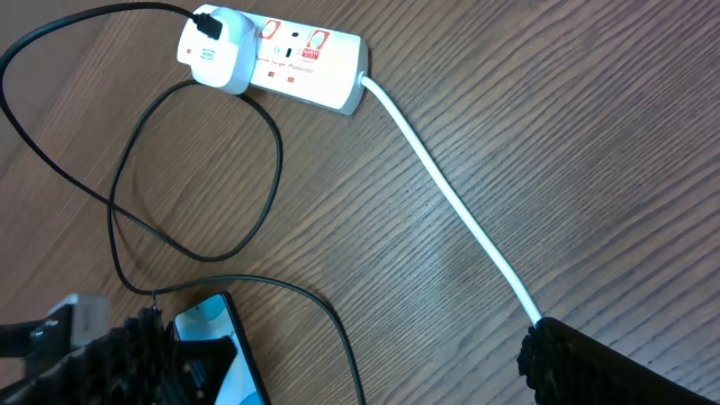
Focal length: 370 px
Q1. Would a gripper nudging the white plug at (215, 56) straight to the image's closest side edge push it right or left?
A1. Left.

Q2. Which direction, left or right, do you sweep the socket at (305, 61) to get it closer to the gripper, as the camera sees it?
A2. Right.

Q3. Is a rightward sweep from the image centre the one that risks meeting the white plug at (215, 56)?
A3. No.

